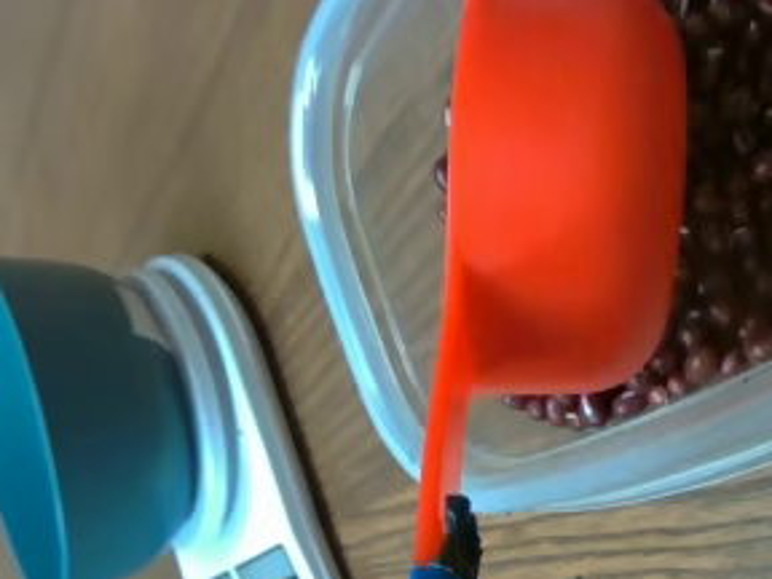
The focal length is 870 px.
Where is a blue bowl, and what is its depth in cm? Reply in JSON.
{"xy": [76, 395], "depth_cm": 33.9}
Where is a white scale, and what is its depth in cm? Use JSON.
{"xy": [261, 577], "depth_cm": 40.6}
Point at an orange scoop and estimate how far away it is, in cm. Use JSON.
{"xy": [569, 71], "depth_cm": 11.7}
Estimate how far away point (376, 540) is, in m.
0.358
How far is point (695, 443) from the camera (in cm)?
13.5
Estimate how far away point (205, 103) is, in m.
0.413
